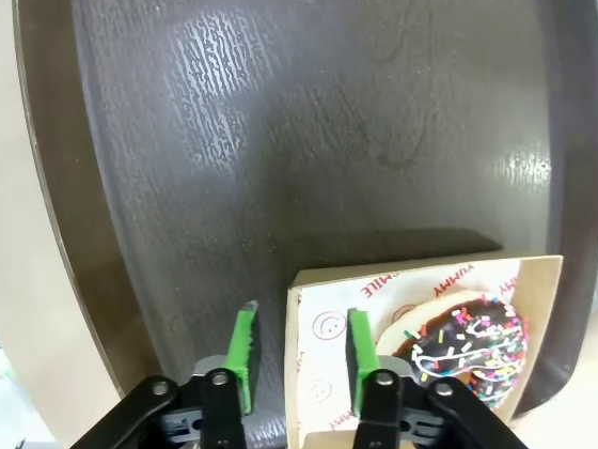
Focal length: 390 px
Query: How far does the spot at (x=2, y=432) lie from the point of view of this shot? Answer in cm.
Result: 45.9 centimetres.
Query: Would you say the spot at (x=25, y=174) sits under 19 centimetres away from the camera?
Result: No.
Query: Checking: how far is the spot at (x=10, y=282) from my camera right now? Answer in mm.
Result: 370 millimetres.
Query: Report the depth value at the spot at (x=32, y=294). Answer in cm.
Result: 37.9 centimetres.
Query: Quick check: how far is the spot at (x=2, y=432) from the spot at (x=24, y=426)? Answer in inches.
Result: 3.0 inches.
